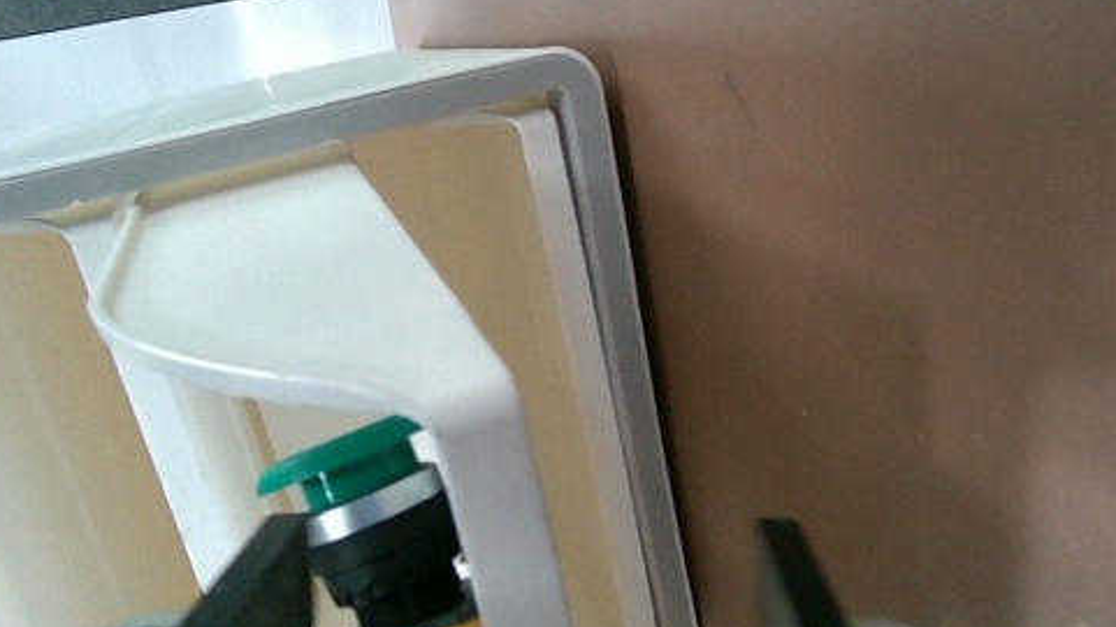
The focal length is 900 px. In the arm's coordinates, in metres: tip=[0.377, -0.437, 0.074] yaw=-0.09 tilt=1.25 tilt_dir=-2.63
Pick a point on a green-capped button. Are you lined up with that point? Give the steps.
Green-capped button: at (365, 460)
Going straight down, the gripper lands at: (530, 580)
Offset right in the picture: about -0.036 m
Offset up in the picture: about 0.005 m
Picture right, in the arm's axes = (cos(yaw), sin(yaw)) = (cos(-0.09), sin(-0.09)) = (0.996, -0.090)
Picture up, in the arm's axes = (-sin(yaw), cos(yaw)) = (0.090, 0.996)
Move = offset right * picture right + offset up * picture up = -0.036 * (0.996, -0.090) + 0.005 * (0.090, 0.996) = (-0.035, 0.008) m
Target = tip + move = (0.377, -0.437) + (-0.035, 0.008) = (0.342, -0.429) m
Length of the move = sqrt((-0.035)^2 + 0.008^2) = 0.036 m
Lined up (within 0.02 m)? 0.036 >= 0.02, so no
